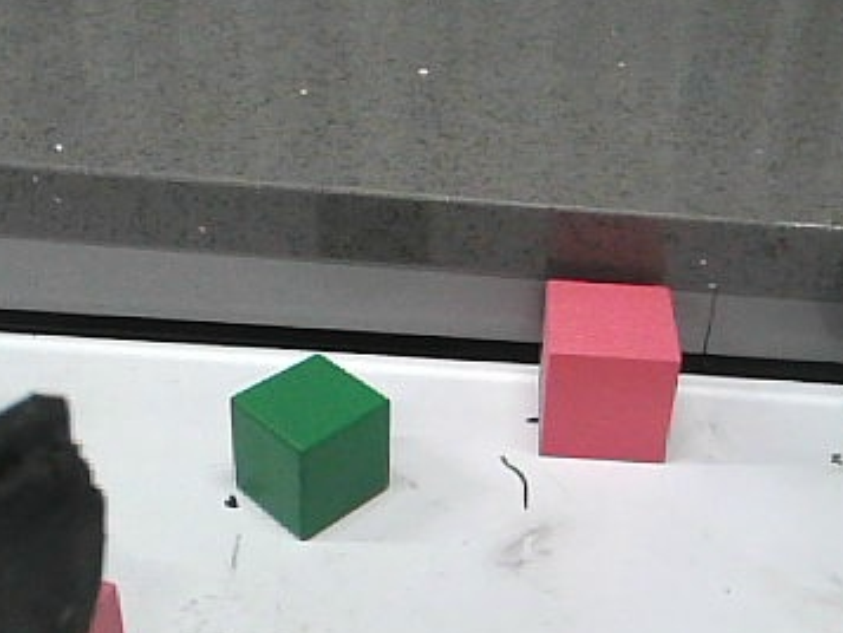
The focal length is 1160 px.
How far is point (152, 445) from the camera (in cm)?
52.1
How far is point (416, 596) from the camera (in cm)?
45.9
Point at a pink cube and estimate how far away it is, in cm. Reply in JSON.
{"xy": [610, 334], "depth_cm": 52.0}
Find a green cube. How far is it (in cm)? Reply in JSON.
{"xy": [310, 428], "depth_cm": 46.6}
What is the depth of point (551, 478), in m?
0.523
